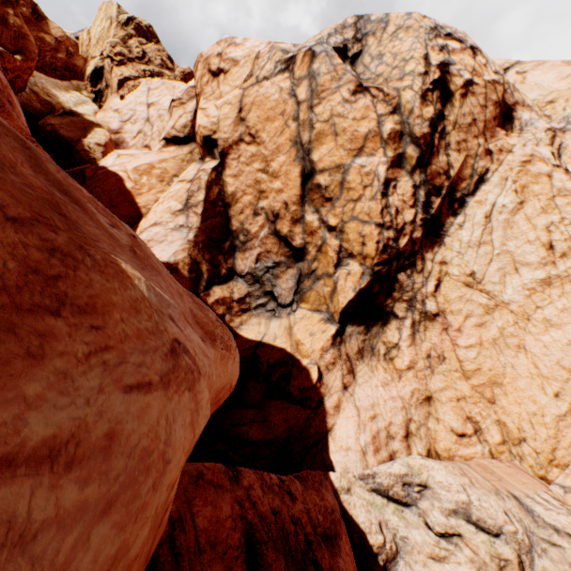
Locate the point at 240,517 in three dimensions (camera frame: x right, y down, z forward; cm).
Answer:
(-122, 635, 822)

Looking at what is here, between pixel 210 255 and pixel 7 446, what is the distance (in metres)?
16.8

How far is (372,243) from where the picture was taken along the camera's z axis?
50.8 feet

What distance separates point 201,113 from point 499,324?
70.9 ft

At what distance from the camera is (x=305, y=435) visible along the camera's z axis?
1326 cm

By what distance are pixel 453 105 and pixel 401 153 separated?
4.09 metres

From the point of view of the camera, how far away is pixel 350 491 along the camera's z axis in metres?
11.5

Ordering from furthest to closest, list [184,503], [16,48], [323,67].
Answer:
[16,48], [323,67], [184,503]

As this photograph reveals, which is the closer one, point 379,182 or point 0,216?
point 0,216

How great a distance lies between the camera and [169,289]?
5.70 metres

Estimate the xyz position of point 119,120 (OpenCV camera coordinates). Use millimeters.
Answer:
(-19820, -19705, 36065)

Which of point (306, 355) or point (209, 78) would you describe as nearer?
point (306, 355)

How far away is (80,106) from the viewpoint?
37.4 meters

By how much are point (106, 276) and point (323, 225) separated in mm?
14667

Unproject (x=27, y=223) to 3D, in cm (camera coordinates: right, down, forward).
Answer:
(-198, -48, 232)

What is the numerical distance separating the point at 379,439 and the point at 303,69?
63.5ft

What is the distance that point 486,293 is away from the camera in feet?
54.9

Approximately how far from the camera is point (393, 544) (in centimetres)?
1088

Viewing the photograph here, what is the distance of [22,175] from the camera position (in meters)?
2.78

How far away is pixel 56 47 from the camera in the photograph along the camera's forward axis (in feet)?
142

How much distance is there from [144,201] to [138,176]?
6.70ft

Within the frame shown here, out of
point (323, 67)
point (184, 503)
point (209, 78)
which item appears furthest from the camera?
point (209, 78)

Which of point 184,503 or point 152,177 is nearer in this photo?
point 184,503
